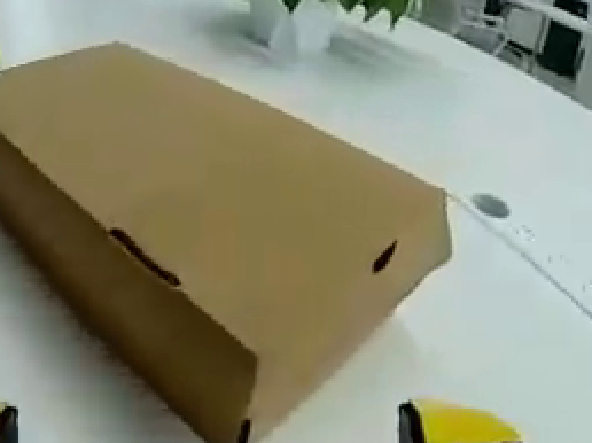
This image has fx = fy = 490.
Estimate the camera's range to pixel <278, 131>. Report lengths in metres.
~0.276 m

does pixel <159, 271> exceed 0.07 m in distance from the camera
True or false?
true

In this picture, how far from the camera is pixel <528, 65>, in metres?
~3.960 m

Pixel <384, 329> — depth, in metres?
~0.293 m

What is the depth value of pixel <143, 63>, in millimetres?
~338 mm

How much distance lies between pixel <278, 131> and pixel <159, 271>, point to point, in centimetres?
~13.3 cm

